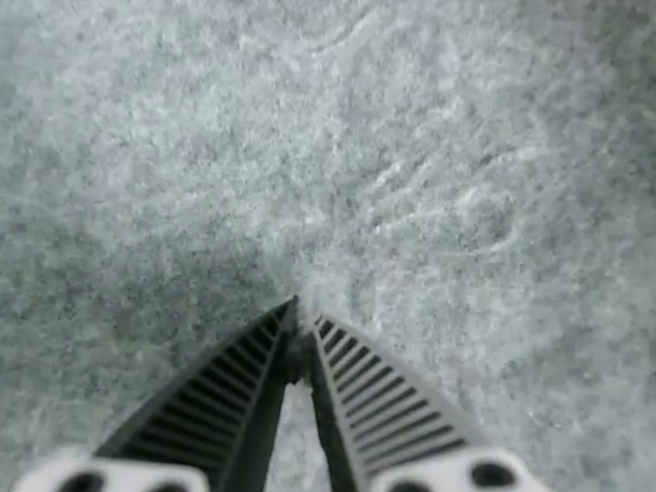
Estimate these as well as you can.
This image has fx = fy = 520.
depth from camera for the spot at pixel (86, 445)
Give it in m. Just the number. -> 0.149
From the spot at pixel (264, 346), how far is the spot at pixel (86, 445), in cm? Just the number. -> 7.1
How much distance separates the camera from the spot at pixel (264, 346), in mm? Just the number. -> 117
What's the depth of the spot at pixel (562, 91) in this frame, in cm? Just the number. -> 14.9
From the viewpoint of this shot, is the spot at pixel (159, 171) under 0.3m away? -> yep
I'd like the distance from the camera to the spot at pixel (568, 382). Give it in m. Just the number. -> 0.142
